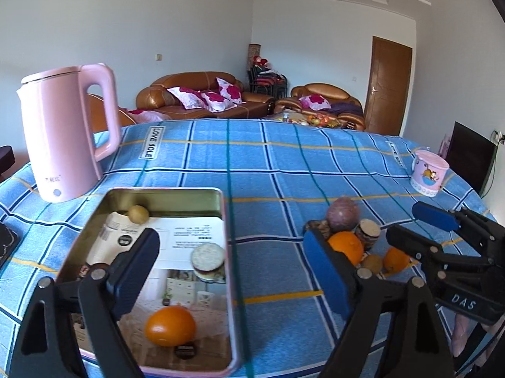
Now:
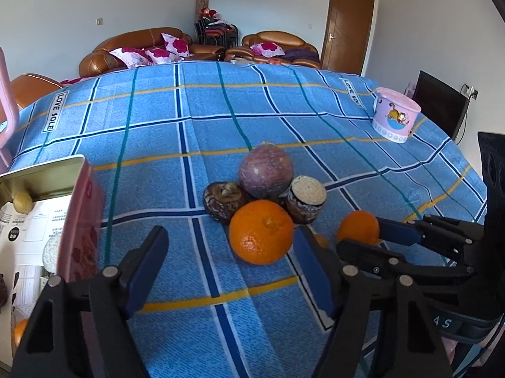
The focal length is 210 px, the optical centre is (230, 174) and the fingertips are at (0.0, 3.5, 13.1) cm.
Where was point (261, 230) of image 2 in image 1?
[348, 247]
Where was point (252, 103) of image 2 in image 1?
[322, 163]
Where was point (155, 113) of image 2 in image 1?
[250, 162]
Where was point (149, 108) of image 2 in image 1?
[245, 158]
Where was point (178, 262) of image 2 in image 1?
[291, 269]
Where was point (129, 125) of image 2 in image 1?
[230, 170]
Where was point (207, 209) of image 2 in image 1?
[308, 237]
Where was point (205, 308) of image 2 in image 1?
[310, 297]
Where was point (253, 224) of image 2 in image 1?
[343, 243]
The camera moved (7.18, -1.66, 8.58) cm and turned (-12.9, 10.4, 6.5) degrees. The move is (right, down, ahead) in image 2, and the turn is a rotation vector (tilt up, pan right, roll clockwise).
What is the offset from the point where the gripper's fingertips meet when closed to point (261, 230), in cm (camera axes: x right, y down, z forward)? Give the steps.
Same point in image 1: (348, 247)
Lens distortion: too large to triangulate
Estimated depth ≈ 12.9 cm
Right of the camera = (x - centre x) · depth / focal length = (261 - 230) · 12.9 / 210 = 1.9 cm
Down from the camera = (y - centre y) · depth / focal length = (230 - 174) · 12.9 / 210 = 3.4 cm
From the fingertips = (right, down, depth) - fingertips = (1.9, 3.4, 12.9) - (0.0, 3.5, 13.1) = (1.9, -0.1, -0.2) cm
Is that point where the fingertips would close? maybe
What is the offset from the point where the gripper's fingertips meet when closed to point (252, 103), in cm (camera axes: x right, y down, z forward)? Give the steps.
Same point in image 1: (322, 163)
Lens distortion: too large to triangulate
Estimated depth ≈ 33.1 cm
Right of the camera ≈ 3.6 cm
Down from the camera ≈ -11.8 cm
From the fingertips = (right, down, depth) - fingertips = (3.6, -11.8, 33.1) - (0.0, 3.5, 13.1) = (3.6, -15.3, 20.0) cm
Is that point where the fingertips would close? no
